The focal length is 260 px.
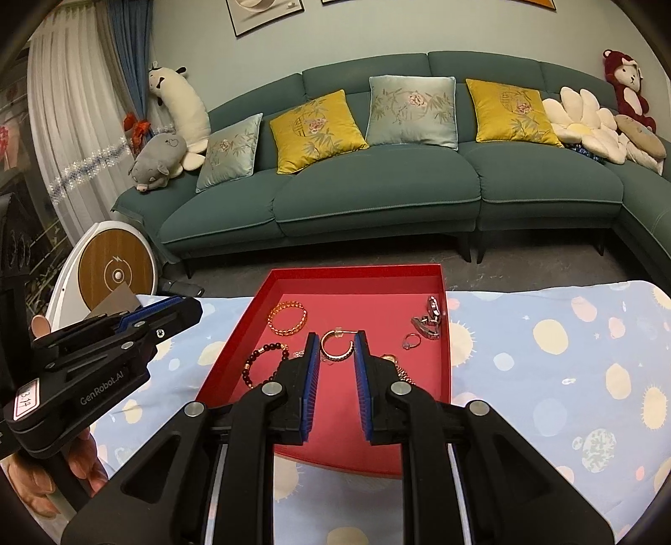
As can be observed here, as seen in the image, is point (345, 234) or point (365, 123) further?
point (365, 123)

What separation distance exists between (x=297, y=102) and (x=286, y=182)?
2.087ft

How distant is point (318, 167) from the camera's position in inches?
37.85

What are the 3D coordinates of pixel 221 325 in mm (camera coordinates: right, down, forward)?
(-182, 85, 377)

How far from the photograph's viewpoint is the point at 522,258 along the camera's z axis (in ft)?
2.775

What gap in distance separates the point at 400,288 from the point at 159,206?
1315 mm

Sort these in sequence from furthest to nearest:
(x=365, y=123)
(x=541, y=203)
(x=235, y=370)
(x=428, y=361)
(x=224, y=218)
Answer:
1. (x=365, y=123)
2. (x=224, y=218)
3. (x=541, y=203)
4. (x=235, y=370)
5. (x=428, y=361)

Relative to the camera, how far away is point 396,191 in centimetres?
74.8

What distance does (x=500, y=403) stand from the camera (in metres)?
0.189

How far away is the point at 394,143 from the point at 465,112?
1.303 feet

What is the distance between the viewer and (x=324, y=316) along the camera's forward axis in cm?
34.5

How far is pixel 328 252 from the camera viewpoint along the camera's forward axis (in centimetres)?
119.8

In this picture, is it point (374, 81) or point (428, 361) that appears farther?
point (374, 81)

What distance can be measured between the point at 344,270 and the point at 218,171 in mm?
1198

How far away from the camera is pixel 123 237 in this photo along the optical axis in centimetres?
92.6

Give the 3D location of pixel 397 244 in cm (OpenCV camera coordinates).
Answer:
(27.4, -12.1, 112.1)

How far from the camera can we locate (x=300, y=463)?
7.62 inches
